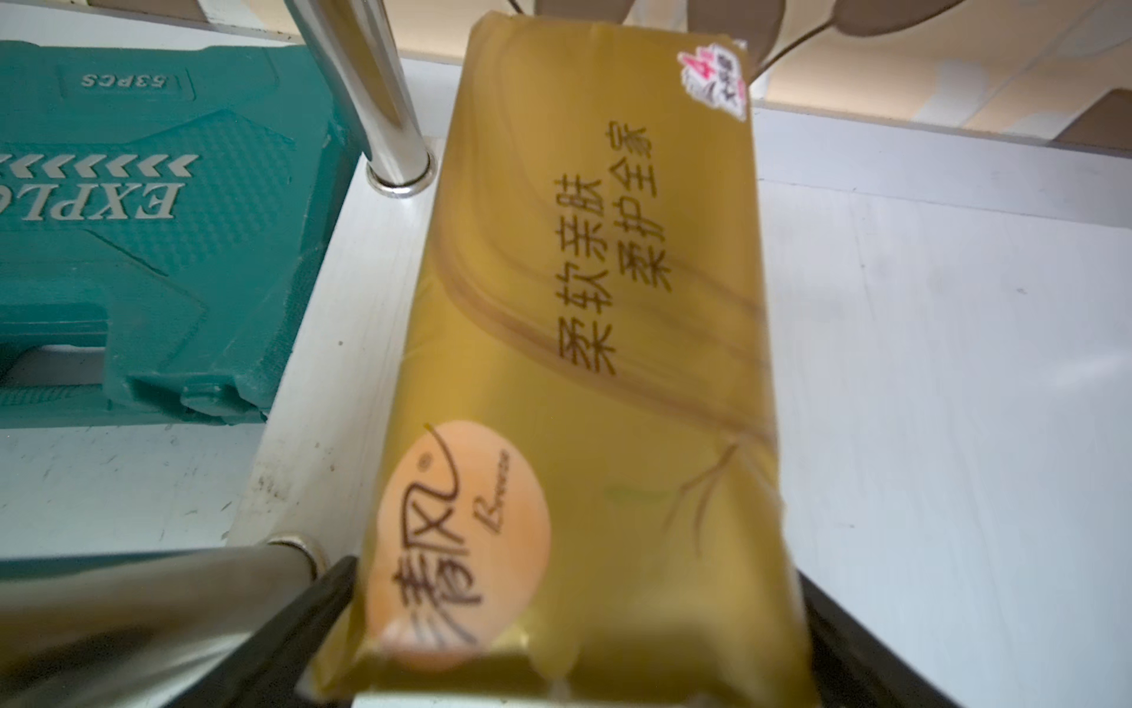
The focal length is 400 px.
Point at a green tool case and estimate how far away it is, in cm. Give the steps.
Pixel: (178, 163)
Edges: (179, 51), (179, 420)
Apparent span = 420 − 51 = 369 px
Actual span ≈ 18.1 cm
Distance from the camera = focal length × actual span ÷ apparent span = 400 × 18.1 ÷ 369 = 19.6 cm
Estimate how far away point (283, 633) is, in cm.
6.7
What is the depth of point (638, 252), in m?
0.080
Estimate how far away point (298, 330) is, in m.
0.159
